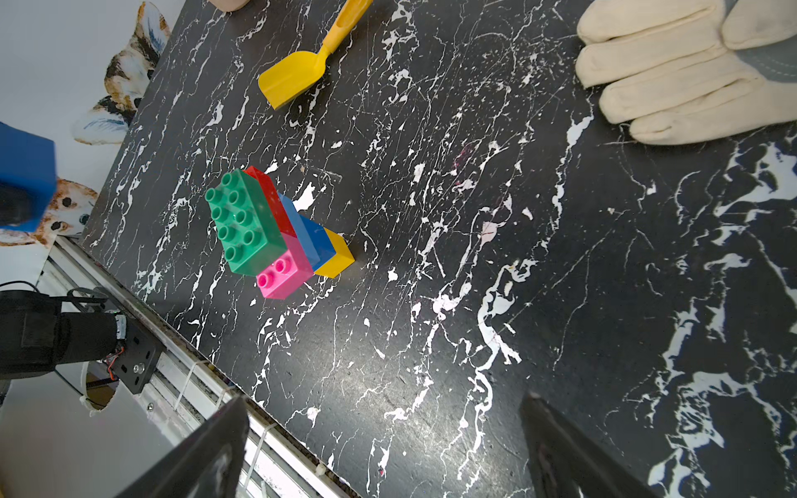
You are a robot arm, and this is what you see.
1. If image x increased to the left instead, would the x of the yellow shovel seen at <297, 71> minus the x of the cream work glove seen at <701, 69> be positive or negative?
Positive.
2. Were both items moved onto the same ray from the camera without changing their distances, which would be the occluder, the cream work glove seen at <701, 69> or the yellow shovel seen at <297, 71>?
The cream work glove.
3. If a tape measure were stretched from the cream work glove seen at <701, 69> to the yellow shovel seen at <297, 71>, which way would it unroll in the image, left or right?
Left.
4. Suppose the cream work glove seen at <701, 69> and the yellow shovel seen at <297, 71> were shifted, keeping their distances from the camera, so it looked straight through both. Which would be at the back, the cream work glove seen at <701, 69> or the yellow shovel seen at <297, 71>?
The yellow shovel.
